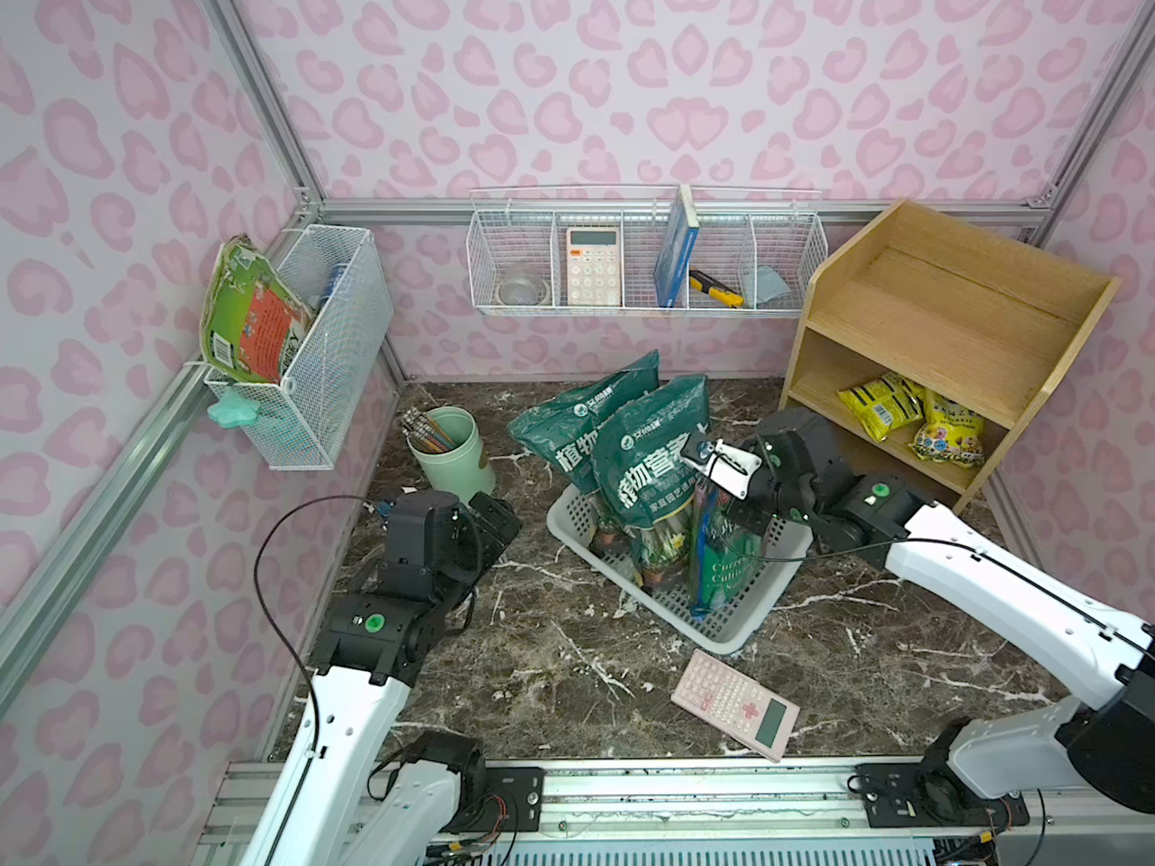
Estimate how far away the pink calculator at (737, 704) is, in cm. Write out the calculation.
Real size: about 8.0 cm
Endpoints: (721, 730), (753, 678)
Apparent size = sqrt((753 - 721)^2 + (730 - 678)^2) = 61 px
Focal length: about 590 px
Depth = focal length * real size / apparent size = 590 * 8.0 / 61 = 77.4 cm
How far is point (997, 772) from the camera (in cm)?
58.7
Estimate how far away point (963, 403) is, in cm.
76.1
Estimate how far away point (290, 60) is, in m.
0.814
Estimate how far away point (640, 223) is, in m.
0.967
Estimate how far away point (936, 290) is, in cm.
90.6
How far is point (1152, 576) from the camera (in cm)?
81.9
